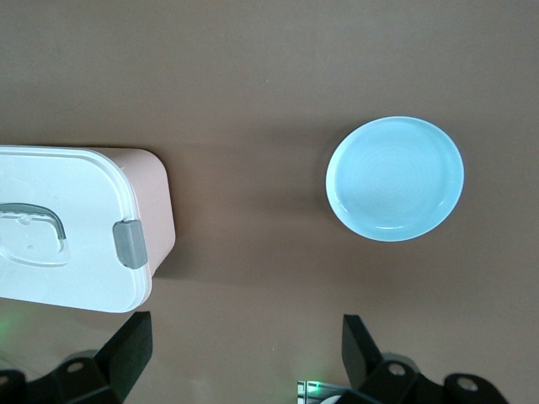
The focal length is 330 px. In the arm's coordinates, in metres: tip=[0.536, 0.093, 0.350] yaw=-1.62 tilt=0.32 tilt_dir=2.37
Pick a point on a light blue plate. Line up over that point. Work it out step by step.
Light blue plate: pixel (396, 176)
Going straight down, the gripper lands at: (311, 162)
Gap right in the image ≈ 0.122 m
Gap up in the image ≈ -0.014 m
Image right, in the arm's axes = (cos(yaw), sin(yaw)) = (cos(-1.62), sin(-1.62)) = (-0.049, -0.999)
Image up, in the arm's axes = (-sin(yaw), cos(yaw)) = (0.999, -0.049)
Move = gap right × image right + gap up × image up = 0.122 × (-0.049, -0.999) + (-0.014) × (0.999, -0.049) = (-0.020, -0.121) m
Goal = tip + move = (0.536, 0.093) + (-0.020, -0.121) = (0.516, -0.028) m
Length of the move = √((-0.020)² + (-0.121)²) = 0.123 m
Lined up already (within 0.02 m)? 0.123 ≥ 0.02, so no
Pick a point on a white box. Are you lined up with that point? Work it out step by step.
White box: pixel (87, 223)
Going straight down, the gripper lands at: (311, 162)
Gap right in the image ≈ -0.273 m
Gap up in the image ≈ -0.053 m
Image right, in the arm's axes = (cos(yaw), sin(yaw)) = (cos(-1.62), sin(-1.62)) = (-0.049, -0.999)
Image up, in the arm's axes = (-sin(yaw), cos(yaw)) = (0.999, -0.049)
Move = gap right × image right + gap up × image up = -0.273 × (-0.049, -0.999) + (-0.053) × (0.999, -0.049) = (-0.040, 0.275) m
Goal = tip + move = (0.536, 0.093) + (-0.040, 0.275) = (0.496, 0.368) m
Length of the move = √((-0.040)² + 0.275²) = 0.278 m
Lined up (within 0.02 m)? 0.278 ≥ 0.02, so no
